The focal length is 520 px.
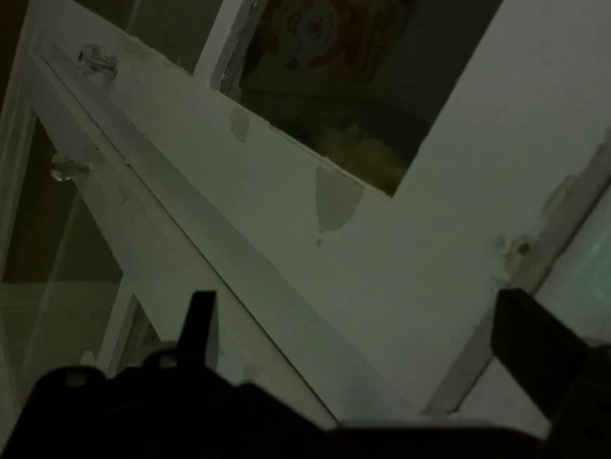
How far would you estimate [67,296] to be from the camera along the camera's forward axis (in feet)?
2.086

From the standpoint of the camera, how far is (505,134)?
190 mm

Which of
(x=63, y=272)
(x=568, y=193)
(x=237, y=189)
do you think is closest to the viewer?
(x=568, y=193)

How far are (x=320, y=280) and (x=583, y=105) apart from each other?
0.123m

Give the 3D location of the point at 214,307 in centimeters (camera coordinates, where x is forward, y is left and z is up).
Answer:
(14.4, 2.6, -2.2)

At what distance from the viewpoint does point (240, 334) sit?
0.291 metres

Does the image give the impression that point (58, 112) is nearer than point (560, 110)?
No

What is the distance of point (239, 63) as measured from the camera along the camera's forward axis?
1.189 feet

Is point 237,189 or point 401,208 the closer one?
point 401,208

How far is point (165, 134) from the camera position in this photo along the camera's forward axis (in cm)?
38.1

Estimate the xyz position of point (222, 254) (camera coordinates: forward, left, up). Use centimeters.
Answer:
(34.1, 5.6, -1.7)

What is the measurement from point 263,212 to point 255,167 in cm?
2.9

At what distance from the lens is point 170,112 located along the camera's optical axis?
379mm

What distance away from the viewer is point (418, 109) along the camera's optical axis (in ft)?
1.354

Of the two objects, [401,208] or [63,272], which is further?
[63,272]

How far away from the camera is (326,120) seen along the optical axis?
16.96 inches

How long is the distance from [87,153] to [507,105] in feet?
1.449

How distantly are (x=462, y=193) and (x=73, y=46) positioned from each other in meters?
0.572

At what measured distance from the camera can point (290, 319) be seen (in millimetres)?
283

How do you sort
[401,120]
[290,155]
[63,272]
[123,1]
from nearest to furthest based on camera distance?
[290,155] → [401,120] → [123,1] → [63,272]

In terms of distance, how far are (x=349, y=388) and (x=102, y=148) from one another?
14.49 inches

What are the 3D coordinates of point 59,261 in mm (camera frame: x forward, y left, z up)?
(682, 337, -44)

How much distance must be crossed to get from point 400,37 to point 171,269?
0.265 meters
